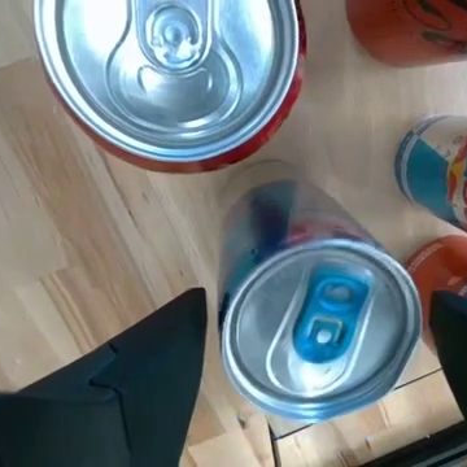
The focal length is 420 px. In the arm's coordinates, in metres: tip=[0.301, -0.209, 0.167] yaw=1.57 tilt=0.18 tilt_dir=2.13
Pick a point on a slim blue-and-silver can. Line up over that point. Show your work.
Slim blue-and-silver can: at (313, 318)
Spot straight below the gripper: (329, 306)
Error right in the picture ~ -0.005 m
Error up in the picture ~ -0.001 m
Picture right, in the arm's axes = (cos(yaw), sin(yaw)) = (cos(1.57), sin(1.57)) = (0.001, 1.000)
Picture up, in the arm's axes = (-sin(yaw), cos(yaw)) = (-1.000, 0.001)
Move = error right * picture right + error up * picture up = -0.005 * (0.001, 1.000) + (-0.001) * (-1.000, 0.001) = (0.001, -0.005) m
Goal = tip + move = (0.301, -0.209) + (0.001, -0.005) = (0.302, -0.214) m
Distance to move = sqrt(0.001**2 + (-0.005)**2) = 0.005 m
Already lined up (within 0.02 m)? 0.005 < 0.02, so yes
